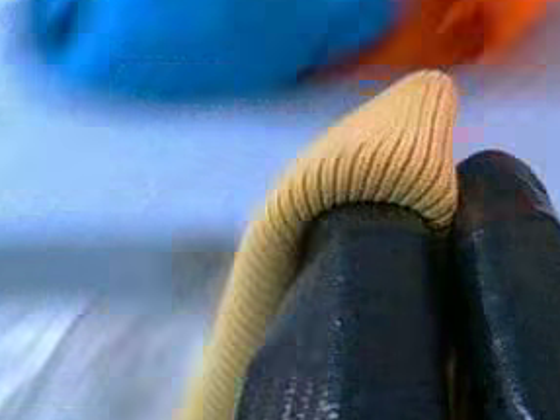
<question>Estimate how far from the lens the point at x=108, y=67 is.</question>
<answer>Approx. 347 millimetres.</answer>
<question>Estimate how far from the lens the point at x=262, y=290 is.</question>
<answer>Approx. 85 millimetres.</answer>
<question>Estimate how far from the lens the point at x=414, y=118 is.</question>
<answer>Approx. 87 millimetres.</answer>
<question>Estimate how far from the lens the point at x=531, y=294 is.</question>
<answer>Approx. 63 millimetres.</answer>
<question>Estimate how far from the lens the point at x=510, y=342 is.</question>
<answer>Approx. 60 millimetres.</answer>
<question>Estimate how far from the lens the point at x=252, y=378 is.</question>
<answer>Approx. 64 millimetres.</answer>
